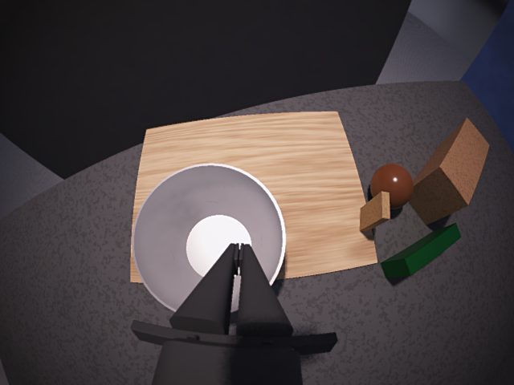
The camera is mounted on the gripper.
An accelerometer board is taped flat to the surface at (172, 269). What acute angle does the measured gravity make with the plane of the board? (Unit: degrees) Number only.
30
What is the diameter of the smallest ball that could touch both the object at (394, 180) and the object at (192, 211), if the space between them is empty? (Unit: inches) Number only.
5.0
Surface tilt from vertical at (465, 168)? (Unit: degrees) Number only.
90
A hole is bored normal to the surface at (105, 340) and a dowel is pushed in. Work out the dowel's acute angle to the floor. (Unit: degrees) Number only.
90
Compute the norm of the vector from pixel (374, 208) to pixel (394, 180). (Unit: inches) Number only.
1.6
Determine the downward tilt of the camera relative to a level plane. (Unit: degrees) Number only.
68
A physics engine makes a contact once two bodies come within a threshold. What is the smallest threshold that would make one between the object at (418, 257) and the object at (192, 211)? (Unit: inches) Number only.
5.1
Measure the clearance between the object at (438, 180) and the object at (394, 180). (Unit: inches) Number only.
0.3
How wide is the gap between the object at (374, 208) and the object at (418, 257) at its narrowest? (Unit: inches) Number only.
1.7
